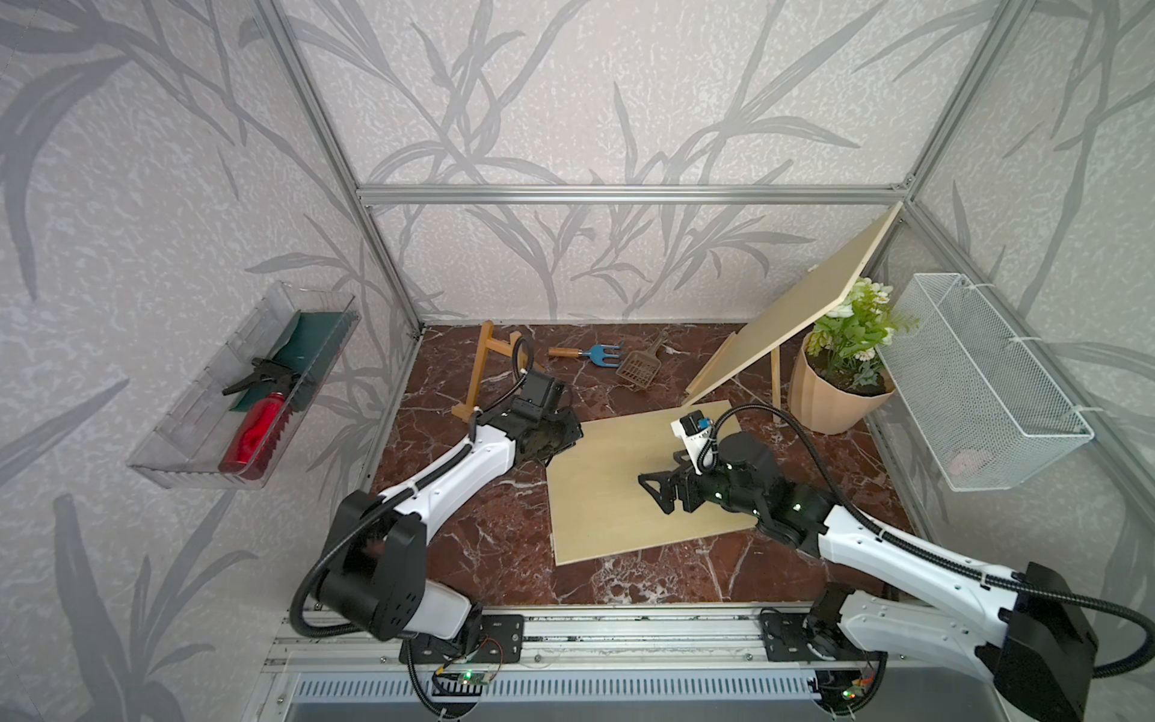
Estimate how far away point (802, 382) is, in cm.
93.4
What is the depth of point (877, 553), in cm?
50.1
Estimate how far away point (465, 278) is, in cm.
115.6
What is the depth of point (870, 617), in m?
0.601
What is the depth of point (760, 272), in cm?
115.4
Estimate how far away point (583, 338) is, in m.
1.203
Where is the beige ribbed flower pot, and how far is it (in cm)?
(829, 392), 86.9 cm
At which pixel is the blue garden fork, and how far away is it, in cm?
(598, 353), 116.0 cm
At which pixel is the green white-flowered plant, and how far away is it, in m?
(853, 336), 0.840 m
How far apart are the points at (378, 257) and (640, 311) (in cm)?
67.8
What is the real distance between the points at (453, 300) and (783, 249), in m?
0.875
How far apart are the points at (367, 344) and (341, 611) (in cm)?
73.6
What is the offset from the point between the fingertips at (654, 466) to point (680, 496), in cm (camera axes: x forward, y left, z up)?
-8.7, -3.1, -2.5
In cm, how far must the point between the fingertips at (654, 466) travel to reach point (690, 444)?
10.7
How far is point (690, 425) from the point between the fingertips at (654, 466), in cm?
13.7
